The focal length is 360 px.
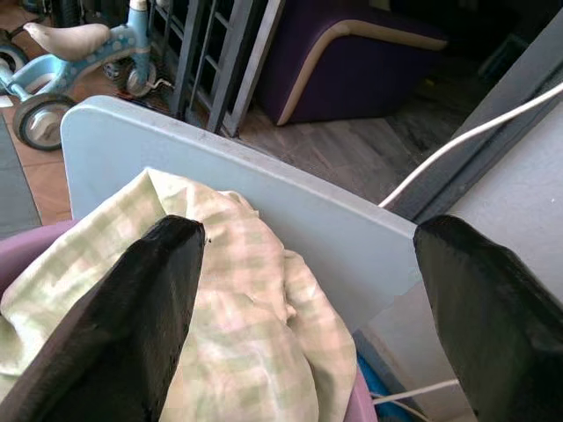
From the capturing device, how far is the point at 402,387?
84.7 centimetres

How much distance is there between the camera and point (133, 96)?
1.27 metres

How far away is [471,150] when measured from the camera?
23.49 inches

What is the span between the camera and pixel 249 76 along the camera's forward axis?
120.0cm

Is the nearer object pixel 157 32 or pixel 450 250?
pixel 450 250

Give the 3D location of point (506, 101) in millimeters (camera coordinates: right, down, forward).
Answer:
(343, -157, 542)

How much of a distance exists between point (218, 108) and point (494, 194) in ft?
2.70

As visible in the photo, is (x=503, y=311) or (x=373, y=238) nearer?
(x=503, y=311)

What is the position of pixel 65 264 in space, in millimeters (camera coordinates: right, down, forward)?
(-151, 42, 249)

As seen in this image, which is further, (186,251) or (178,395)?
(178,395)

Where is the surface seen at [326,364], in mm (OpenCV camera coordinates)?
(35, 123, 273)

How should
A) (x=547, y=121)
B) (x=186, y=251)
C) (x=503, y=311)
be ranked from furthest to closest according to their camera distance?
1. (x=547, y=121)
2. (x=186, y=251)
3. (x=503, y=311)

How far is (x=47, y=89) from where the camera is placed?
1.01m

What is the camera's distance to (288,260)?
0.32m

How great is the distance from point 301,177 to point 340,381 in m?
0.17

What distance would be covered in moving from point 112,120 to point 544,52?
1.859 ft

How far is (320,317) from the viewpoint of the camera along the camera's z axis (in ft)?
0.96

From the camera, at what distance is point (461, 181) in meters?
0.64

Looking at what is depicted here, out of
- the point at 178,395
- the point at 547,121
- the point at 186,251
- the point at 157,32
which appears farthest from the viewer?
the point at 157,32

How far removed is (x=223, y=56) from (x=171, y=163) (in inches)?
35.80

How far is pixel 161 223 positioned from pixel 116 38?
122.0cm

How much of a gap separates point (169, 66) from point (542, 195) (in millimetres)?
1194

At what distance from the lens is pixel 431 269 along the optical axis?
0.10 metres
